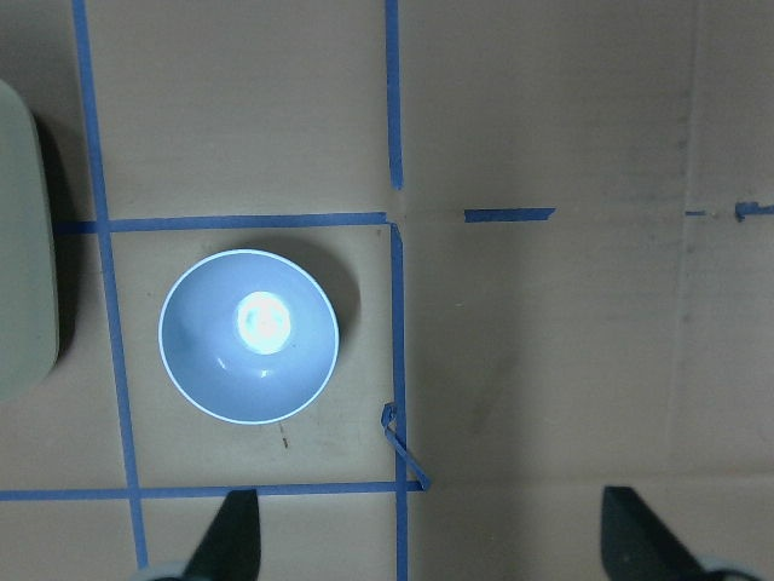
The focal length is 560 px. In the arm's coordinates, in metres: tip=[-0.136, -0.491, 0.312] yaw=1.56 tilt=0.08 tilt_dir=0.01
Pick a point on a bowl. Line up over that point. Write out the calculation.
Bowl: pixel (248, 327)
Spot straight below the gripper: (404, 293)
Offset right in the picture ≈ -0.133 m
Offset up in the picture ≈ -0.027 m
Picture right, in the arm's axes = (cos(yaw), sin(yaw)) = (cos(1.56), sin(1.56)) = (0.011, 1.000)
Picture up, in the arm's axes = (-sin(yaw), cos(yaw)) = (-1.000, 0.011)
Move = offset right · picture right + offset up · picture up = -0.133 · (0.011, 1.000) + (-0.027) · (-1.000, 0.011) = (0.026, -0.133) m
New position = tip + move = (-0.136, -0.491) + (0.026, -0.133) = (-0.110, -0.624) m
Distance to move = √(0.026² + (-0.133)²) = 0.136 m
Lined up to begin with (within 0.02 m)? 0.136 ≥ 0.02, so no
